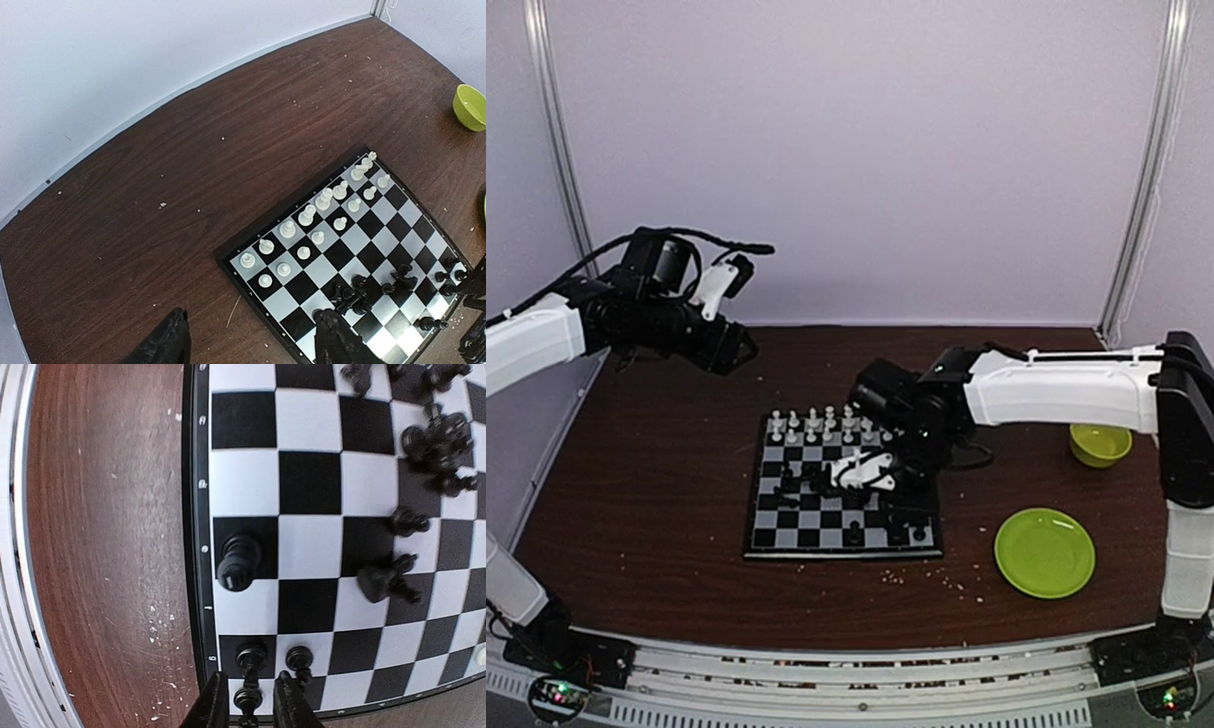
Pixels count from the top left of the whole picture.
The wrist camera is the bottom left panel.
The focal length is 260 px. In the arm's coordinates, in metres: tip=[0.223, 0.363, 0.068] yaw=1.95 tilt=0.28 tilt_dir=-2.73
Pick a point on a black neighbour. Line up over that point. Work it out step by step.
Black neighbour: pixel (300, 658)
Where the gripper would land: (251, 635)
Error right in the image ≈ 0.026 m
Error up in the image ≈ -0.013 m
Image right, in the arm's axes = (cos(yaw), sin(yaw)) = (cos(1.95), sin(1.95)) = (-0.370, 0.929)
Image up, in the arm's axes = (-sin(yaw), cos(yaw)) = (-0.929, -0.370)
Move = error right · image right + error up · image up = 0.026 · (-0.370, 0.929) + (-0.013) · (-0.929, -0.370) = (0.002, 0.029) m
Target = tip + move = (0.223, 0.363) + (0.002, 0.029) = (0.225, 0.392) m
Distance to move = √(0.002² + 0.029²) = 0.029 m
Lined up before the move (within 0.02 m)? 0.029 ≥ 0.02, so no
